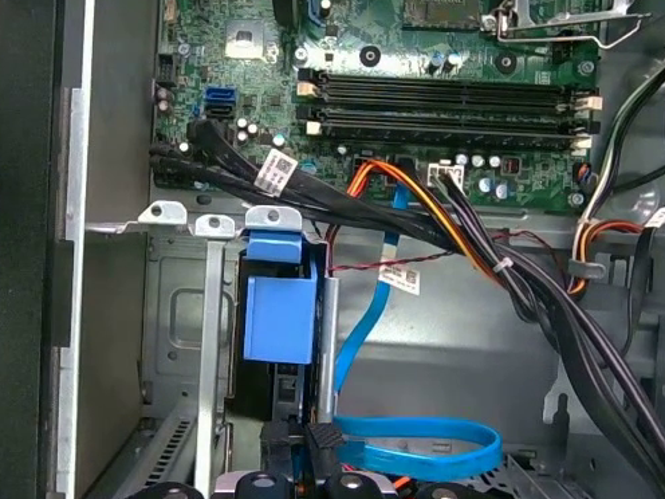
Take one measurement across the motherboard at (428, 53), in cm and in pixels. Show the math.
Actual size ~ 24.4 cm
Endpoints: (160, 38), (597, 63)
Size in the image = sqrt((597 - 160)**2 + (63 - 38)**2) = 438 px
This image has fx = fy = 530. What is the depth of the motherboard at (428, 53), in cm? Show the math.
Distance from the camera = focal length * actual size / size in the image = 530 * 24.4 / 438 = 29.5 cm
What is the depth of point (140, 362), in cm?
31.5
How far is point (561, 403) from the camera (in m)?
0.26
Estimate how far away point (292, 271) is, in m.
0.17
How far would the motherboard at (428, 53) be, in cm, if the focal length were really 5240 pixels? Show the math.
Distance from the camera = focal length * actual size / size in the image = 5240 * 24.4 / 438 = 291.9 cm
